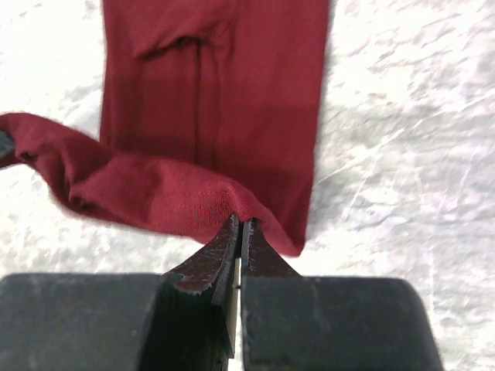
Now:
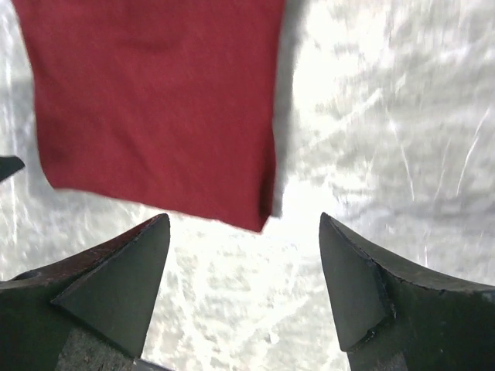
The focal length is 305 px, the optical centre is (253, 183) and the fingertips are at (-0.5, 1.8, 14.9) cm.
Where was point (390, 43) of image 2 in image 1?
[411, 96]
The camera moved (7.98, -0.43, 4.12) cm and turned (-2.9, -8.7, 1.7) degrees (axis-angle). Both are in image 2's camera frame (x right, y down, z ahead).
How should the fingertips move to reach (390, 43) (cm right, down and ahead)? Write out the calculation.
In image 1: (411, 96)
Lens distortion: small
Without the rotation = (411, 96) rotated by (2.9, 8.7, -1.7) degrees = (475, 63)
Disparity in x = 475 − 390 = 85 px
Pixels from centre = 475 − 253 = 222 px
Depth = (focal length × move right − pixels from centre × move ahead) ÷ disparity = (305 × 7.98 − 222 × 4.12) ÷ 85 = (2433.9 − 914.64) ÷ 85 = 1519.26 ÷ 85 = 17.9 cm
Right of the camera ≈ 8.1 cm
Down from the camera ≈ -8.4 cm
From the fingertips = (right, down, depth) − fingertips = (8.1, -8.4, 17.9) − (-0.5, 1.8, 14.9) = (8.6, -10.2, 3.0) cm
Would closing now pinch that exact spot? no
